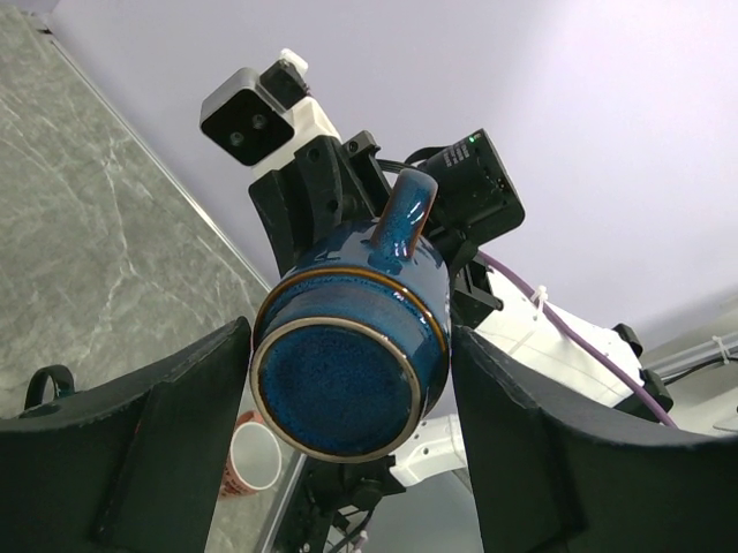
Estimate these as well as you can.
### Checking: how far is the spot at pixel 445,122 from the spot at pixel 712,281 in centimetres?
48.9 centimeters or so.

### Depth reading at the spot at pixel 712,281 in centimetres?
The depth is 70.2 centimeters.

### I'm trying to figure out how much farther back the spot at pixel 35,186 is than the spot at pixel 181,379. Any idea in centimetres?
Depth difference is 41.1 centimeters.

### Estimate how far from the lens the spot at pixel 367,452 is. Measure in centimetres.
That's 13.1 centimeters.

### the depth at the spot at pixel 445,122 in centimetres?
Looks like 65.3 centimeters.

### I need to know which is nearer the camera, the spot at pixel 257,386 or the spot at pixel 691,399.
The closer one is the spot at pixel 257,386.

